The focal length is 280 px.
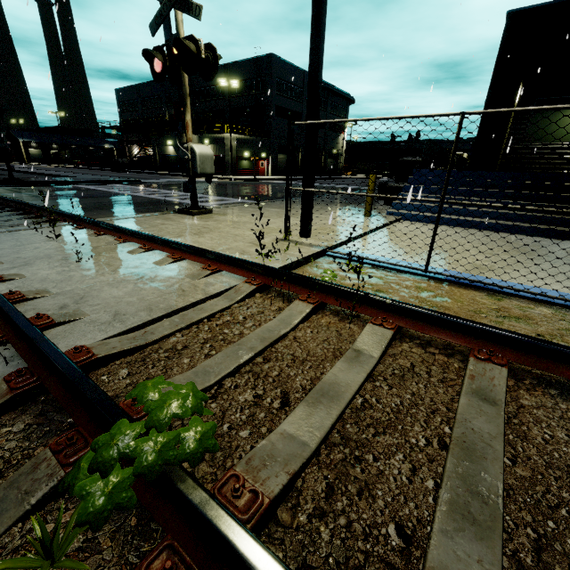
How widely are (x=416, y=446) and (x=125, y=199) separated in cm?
1458

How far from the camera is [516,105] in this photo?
10266mm

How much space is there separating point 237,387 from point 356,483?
0.90 meters

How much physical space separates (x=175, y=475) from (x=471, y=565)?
3.64 feet

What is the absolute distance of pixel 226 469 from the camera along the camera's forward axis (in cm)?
137

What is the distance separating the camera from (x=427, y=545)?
1.09 metres

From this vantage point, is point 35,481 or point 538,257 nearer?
point 35,481

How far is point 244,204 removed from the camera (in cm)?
1020

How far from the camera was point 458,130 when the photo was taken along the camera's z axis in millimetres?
3537

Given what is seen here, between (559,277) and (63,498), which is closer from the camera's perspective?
(63,498)

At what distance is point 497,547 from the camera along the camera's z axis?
1077 mm

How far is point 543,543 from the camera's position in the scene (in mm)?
1146

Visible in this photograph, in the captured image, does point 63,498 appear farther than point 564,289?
No

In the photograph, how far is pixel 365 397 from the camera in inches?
72.4

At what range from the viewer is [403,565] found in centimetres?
106

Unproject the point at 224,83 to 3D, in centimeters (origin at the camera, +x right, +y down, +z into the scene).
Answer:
(-678, -2274, 3212)

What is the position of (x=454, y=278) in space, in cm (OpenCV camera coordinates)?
(241, -9, 404)

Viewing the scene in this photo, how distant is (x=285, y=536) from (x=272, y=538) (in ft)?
0.17

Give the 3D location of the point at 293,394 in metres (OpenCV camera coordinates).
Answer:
(0.05, 0.71, 1.84)

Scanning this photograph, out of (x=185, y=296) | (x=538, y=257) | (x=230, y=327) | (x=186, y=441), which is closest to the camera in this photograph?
(x=186, y=441)

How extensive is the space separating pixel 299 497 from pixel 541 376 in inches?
79.0

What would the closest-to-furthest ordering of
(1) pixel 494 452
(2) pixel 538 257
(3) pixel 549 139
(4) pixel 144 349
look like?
1. (1) pixel 494 452
2. (4) pixel 144 349
3. (2) pixel 538 257
4. (3) pixel 549 139

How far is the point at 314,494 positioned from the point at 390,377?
40.4 inches
